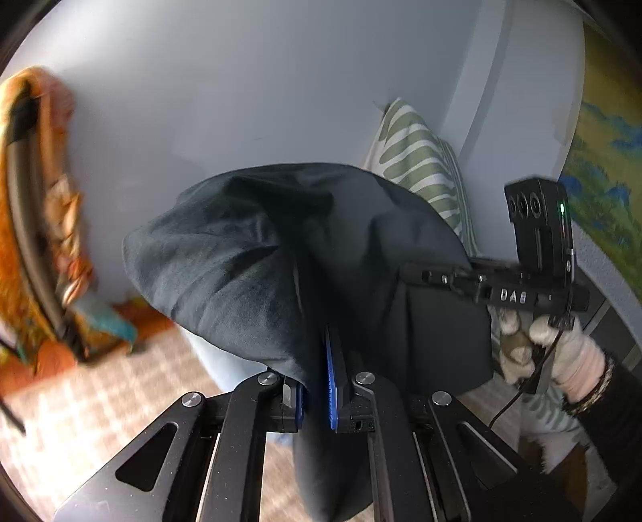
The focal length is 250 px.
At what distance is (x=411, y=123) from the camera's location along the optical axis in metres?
0.488

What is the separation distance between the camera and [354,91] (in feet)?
1.277

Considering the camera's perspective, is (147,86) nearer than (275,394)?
No

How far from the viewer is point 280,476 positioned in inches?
7.18

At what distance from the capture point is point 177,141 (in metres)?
0.235

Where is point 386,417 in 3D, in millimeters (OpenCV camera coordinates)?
(20, 44, 61)

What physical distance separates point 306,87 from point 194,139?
19.6 centimetres

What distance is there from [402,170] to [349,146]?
0.455 feet

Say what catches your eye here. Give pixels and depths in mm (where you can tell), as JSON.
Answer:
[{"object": "green-and-white striped pillow", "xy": [421, 161], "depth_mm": 494}, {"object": "light glove", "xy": [562, 353]}, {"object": "blurred orange patterned cloth", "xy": [36, 225]}, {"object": "dark pants", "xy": [281, 261]}, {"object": "checked bedspread", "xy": [100, 402]}]

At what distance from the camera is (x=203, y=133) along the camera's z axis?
25.4 cm

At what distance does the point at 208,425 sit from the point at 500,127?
1304mm

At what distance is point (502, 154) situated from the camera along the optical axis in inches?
31.35

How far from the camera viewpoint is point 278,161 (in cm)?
37.6

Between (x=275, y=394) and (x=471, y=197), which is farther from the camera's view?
(x=471, y=197)

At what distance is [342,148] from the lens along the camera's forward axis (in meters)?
0.472

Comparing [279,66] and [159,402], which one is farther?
[279,66]

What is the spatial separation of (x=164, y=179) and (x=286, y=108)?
0.676 ft

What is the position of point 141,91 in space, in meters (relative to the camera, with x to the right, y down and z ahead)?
(-0.186, -0.185, 0.160)
